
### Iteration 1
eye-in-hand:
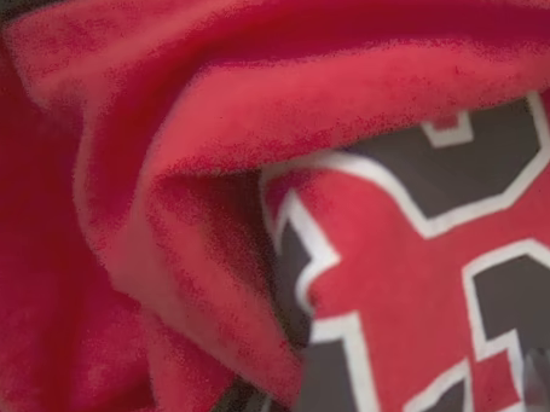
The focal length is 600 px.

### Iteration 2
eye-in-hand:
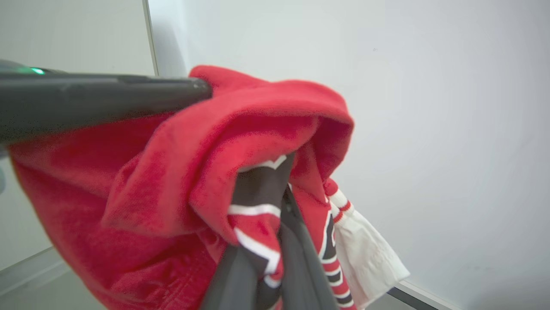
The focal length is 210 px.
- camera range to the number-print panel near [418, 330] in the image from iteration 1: 0.092 meters
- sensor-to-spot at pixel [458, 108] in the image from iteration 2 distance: 0.367 meters
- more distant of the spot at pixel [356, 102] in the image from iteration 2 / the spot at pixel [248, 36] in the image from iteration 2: the spot at pixel [248, 36] in the image from iteration 2
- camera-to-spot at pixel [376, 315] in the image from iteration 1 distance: 0.088 meters
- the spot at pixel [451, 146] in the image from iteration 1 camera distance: 0.105 meters
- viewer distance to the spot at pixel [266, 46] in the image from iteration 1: 0.095 meters
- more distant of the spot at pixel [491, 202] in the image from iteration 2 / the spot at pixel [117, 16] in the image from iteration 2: the spot at pixel [117, 16] in the image from iteration 2
